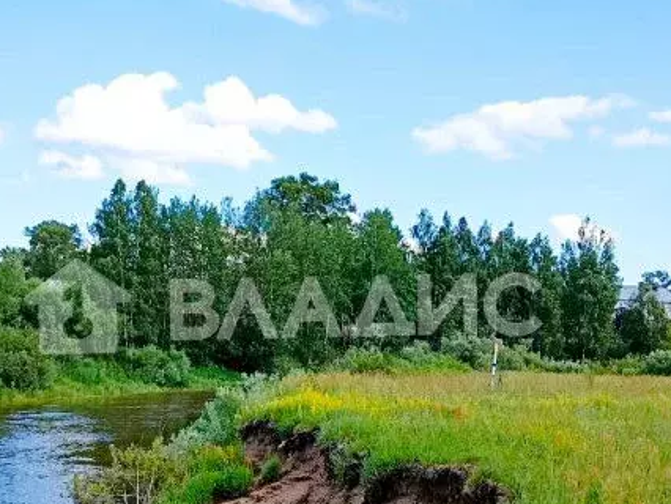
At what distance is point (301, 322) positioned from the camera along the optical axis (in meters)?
66.3

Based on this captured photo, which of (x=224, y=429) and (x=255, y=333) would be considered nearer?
(x=224, y=429)

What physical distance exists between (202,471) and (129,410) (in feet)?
78.3

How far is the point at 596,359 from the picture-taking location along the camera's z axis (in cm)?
7013

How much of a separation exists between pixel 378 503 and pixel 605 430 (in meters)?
3.68

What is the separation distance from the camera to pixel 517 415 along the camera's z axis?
60.1 feet

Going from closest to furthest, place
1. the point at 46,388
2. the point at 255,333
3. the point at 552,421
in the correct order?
the point at 552,421 → the point at 46,388 → the point at 255,333

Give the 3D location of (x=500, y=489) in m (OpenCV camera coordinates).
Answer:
(1.86, 2.70, 11.57)

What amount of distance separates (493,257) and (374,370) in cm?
3069

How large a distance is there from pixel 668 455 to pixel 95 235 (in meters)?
64.0

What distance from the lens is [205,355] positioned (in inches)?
2688

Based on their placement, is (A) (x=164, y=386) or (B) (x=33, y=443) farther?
(A) (x=164, y=386)

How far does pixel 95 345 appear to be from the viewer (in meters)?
61.8

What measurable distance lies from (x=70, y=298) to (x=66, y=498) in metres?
44.2

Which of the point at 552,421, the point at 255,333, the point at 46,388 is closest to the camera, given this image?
the point at 552,421

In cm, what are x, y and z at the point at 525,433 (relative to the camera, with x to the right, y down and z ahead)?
(280, 271, 1518)

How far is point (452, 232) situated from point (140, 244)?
2252 cm

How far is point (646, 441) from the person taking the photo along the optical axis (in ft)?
46.5

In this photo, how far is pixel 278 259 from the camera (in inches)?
2603

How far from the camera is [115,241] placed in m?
70.2

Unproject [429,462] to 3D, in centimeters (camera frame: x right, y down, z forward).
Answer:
(127, 289, 1396)

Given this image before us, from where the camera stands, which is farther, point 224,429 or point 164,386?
point 164,386

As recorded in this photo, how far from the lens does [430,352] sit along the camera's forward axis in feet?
201
